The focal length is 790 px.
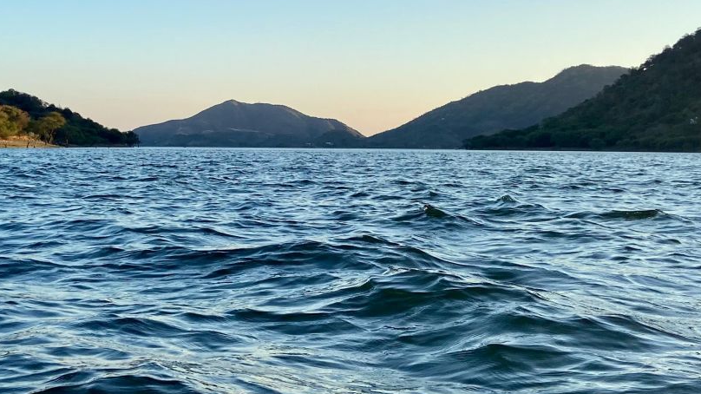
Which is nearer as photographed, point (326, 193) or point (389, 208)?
point (389, 208)

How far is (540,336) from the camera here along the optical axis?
10051 millimetres

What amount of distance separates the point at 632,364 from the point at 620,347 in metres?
0.79

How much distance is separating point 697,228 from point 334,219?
10.5 m

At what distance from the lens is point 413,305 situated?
1183cm

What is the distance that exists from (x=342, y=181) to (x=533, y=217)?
2499cm

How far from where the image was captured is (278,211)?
2827 centimetres

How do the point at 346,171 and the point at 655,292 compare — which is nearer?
the point at 655,292

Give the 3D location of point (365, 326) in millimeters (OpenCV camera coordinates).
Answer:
(176, 1706, 10676)

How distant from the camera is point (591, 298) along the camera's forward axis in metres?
12.7

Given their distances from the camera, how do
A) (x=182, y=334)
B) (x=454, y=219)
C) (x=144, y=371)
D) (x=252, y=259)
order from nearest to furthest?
(x=144, y=371) → (x=182, y=334) → (x=252, y=259) → (x=454, y=219)

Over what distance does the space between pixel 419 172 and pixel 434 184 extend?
21.1 metres

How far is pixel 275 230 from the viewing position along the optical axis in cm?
2161

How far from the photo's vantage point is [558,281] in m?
14.2

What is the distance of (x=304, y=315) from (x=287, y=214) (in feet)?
51.4

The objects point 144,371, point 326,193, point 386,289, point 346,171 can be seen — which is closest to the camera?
point 144,371

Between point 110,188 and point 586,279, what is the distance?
31.2 meters

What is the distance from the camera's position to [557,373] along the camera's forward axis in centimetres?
856

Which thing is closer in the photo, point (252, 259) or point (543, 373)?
point (543, 373)

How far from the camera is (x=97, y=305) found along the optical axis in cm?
1143

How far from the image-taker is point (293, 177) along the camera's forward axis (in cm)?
5724

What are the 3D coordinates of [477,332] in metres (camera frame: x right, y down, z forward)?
(1.55, 1.68, 10.19)

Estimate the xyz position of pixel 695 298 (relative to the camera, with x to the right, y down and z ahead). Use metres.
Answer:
(5.33, 1.56, 13.16)
